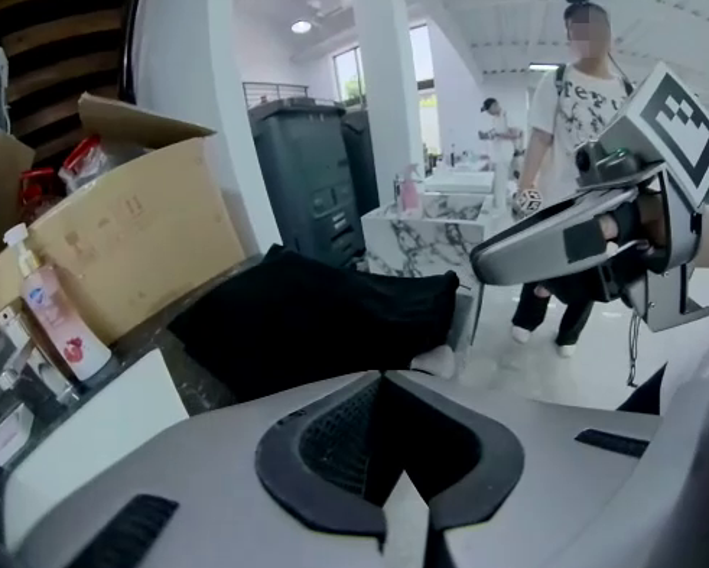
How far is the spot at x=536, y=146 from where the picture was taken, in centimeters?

The spot at x=536, y=146 has a depth from the camera of 55.9 centimeters.

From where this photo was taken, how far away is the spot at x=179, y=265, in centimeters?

The spot at x=179, y=265 is at a depth of 38.6 centimeters.

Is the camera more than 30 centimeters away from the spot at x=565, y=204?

No.

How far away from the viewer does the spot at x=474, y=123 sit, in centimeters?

From the lens, the spot at x=474, y=123 is about 372.7 centimeters away.

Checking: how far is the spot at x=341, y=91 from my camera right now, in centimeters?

The spot at x=341, y=91 lies at roughly 494.9 centimeters from the camera.

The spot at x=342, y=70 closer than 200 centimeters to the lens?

No.

